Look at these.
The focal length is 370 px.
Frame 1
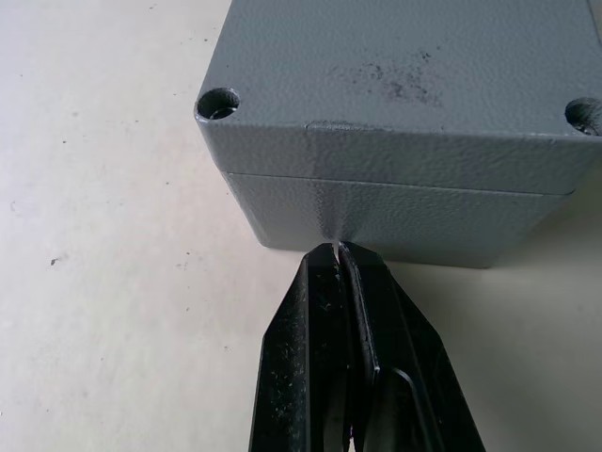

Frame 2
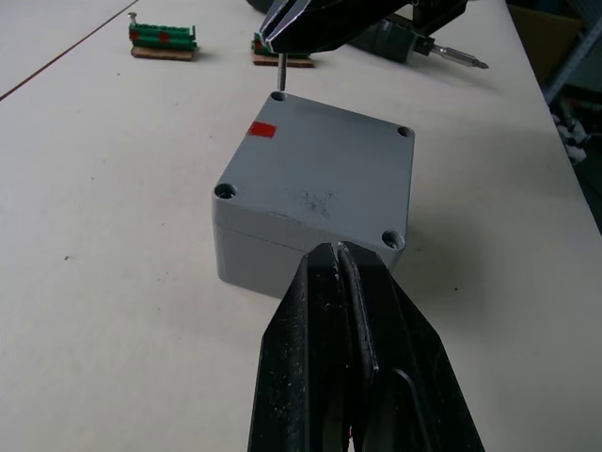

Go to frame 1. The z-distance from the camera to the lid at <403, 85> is 6.5 centimeters.
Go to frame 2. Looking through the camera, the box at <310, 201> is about 13.5 centimeters away.
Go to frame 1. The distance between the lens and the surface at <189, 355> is 10.3 centimeters.
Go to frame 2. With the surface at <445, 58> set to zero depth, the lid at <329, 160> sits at -20.5 centimeters.
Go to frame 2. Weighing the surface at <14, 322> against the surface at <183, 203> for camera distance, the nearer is the surface at <14, 322>.
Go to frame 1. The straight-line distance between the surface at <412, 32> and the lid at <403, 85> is 1.5 centimeters.
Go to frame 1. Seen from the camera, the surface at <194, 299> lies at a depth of 11.0 centimeters.
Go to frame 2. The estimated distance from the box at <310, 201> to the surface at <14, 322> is 12.8 centimeters.
